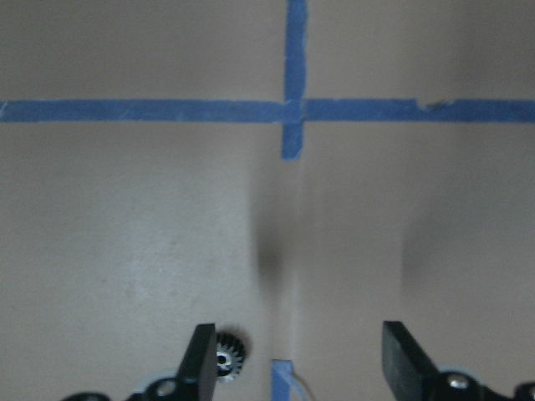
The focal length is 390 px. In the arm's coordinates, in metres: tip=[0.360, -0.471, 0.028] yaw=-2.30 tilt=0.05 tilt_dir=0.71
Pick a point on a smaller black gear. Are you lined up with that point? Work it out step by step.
Smaller black gear: at (231, 350)
Where the gripper would land: (296, 308)
Offset right in the picture ≈ -0.033 m
Offset up in the picture ≈ -0.020 m
Picture right, in the arm's axes = (cos(yaw), sin(yaw)) = (cos(-2.30), sin(-2.30)) = (-0.666, -0.746)
Picture up, in the arm's axes = (-sin(yaw), cos(yaw)) = (0.746, -0.666)
Move = offset right · picture right + offset up · picture up = -0.033 · (-0.666, -0.746) + (-0.020) · (0.746, -0.666) = (0.007, 0.038) m
Target = tip + move = (0.360, -0.471) + (0.007, 0.038) = (0.367, -0.433) m
Length of the move = √(0.007² + 0.038²) = 0.039 m
Lined up (within 0.02 m)? 0.039 ≥ 0.02, so no
